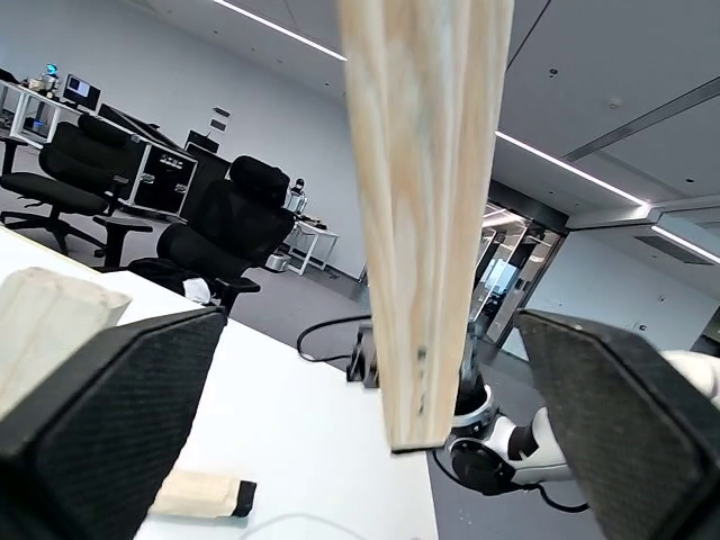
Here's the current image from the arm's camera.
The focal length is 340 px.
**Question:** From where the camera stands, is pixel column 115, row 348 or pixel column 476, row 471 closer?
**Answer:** Pixel column 115, row 348

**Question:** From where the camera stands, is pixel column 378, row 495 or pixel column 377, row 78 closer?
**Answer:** Pixel column 377, row 78

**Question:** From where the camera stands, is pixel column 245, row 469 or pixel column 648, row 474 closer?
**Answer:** Pixel column 648, row 474

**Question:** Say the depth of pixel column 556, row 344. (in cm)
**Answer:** 8 centimeters

